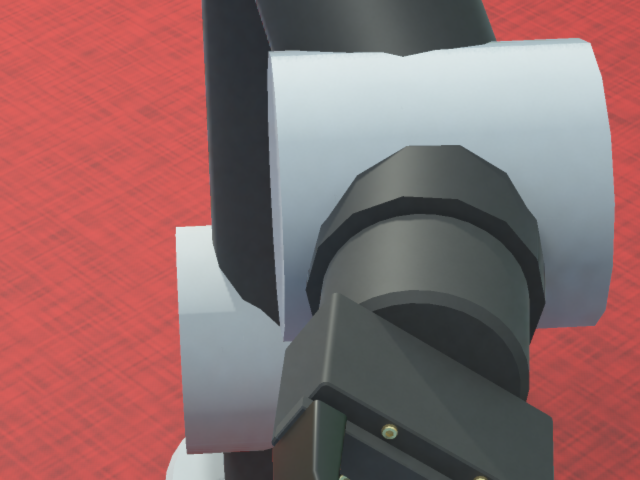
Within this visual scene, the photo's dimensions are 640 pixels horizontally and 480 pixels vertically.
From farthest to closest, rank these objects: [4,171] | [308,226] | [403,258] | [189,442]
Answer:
1. [4,171]
2. [189,442]
3. [308,226]
4. [403,258]

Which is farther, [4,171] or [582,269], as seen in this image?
[4,171]

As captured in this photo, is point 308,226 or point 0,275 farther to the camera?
point 0,275

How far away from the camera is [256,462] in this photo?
105.0 cm

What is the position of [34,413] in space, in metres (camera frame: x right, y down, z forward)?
(-0.156, 0.095, 1.193)

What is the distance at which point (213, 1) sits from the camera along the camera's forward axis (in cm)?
92.1

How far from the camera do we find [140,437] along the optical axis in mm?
1177

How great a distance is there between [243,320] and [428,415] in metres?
0.322

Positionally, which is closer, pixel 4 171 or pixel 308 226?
pixel 308 226

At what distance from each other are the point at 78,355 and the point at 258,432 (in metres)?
0.245

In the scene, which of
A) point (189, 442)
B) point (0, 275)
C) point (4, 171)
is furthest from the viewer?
point (4, 171)

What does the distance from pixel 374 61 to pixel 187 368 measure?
24.8cm

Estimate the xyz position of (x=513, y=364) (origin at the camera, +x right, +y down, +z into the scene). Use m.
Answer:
(0.063, 0.040, 0.710)

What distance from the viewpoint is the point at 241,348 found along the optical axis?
3.254 ft

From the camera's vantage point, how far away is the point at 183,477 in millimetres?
1099

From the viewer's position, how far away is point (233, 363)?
991 mm

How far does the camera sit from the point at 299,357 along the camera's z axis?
69.4 cm

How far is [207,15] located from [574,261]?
9.12 inches

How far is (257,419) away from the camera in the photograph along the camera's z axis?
1.007m

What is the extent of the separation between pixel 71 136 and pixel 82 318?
0.191 m

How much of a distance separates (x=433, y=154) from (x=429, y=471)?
134 millimetres

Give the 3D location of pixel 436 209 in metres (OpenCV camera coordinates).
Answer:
(0.039, -0.010, 0.740)

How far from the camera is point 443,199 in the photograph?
737 mm
